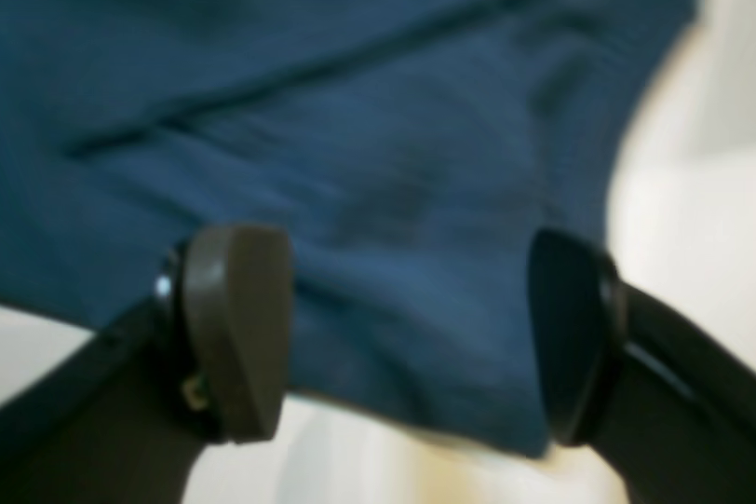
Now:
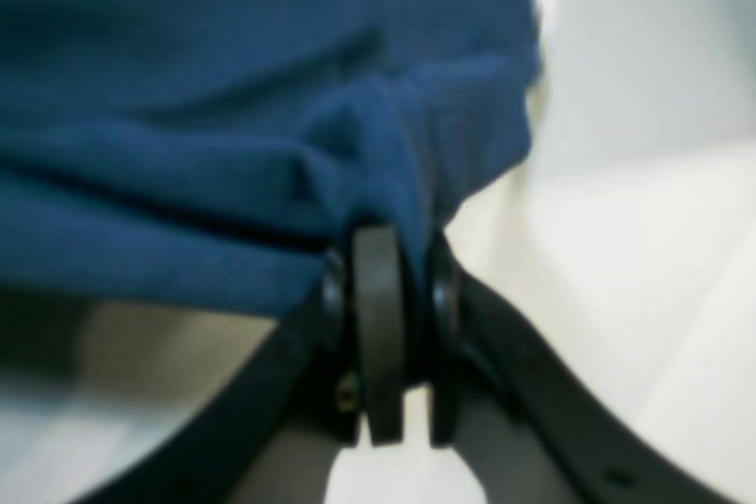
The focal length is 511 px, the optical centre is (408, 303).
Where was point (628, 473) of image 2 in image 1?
on the gripper
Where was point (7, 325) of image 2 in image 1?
hidden
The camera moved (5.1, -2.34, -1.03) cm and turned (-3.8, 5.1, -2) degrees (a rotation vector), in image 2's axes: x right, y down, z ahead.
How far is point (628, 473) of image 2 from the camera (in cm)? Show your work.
Same point in image 1: it moves with the camera, so can't triangulate
Estimated depth ≈ 5.8 cm
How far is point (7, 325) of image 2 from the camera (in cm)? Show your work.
Same point in image 1: hidden, so can't triangulate
Estimated depth ≈ 16.8 cm
